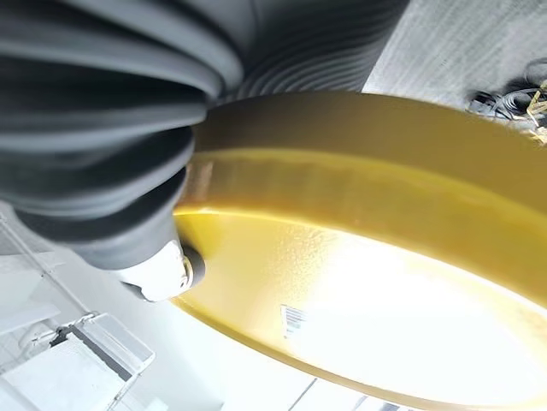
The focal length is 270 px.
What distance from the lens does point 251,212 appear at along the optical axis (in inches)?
2.48

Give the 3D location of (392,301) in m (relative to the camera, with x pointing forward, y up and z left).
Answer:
(0.117, -0.036, -0.057)

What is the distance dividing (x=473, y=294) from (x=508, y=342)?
1.39 inches

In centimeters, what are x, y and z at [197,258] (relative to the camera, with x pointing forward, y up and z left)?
(12.5, -1.8, 2.9)

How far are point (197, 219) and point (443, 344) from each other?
12.6cm

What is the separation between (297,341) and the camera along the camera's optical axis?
0.177 m

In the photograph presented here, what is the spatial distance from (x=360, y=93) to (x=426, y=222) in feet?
0.116

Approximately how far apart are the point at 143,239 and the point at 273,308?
0.105m

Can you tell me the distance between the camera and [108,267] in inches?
2.89

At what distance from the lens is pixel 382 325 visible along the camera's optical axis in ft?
0.439

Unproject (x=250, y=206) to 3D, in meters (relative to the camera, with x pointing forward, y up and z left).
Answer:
(0.063, 0.003, 0.002)

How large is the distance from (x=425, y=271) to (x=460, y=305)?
0.88 inches

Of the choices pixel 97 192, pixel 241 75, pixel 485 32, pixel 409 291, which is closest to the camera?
pixel 97 192

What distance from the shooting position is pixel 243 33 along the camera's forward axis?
6.5cm

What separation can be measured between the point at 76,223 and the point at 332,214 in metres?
0.054

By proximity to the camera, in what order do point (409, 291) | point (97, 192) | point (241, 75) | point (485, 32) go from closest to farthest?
point (97, 192), point (241, 75), point (409, 291), point (485, 32)

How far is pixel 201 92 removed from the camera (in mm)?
65

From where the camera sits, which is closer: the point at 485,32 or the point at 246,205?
the point at 246,205

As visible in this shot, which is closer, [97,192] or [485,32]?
[97,192]

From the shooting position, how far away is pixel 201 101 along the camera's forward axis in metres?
0.064

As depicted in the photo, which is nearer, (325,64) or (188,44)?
(188,44)

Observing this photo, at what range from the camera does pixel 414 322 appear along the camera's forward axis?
0.122 metres

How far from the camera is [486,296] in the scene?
0.091 m
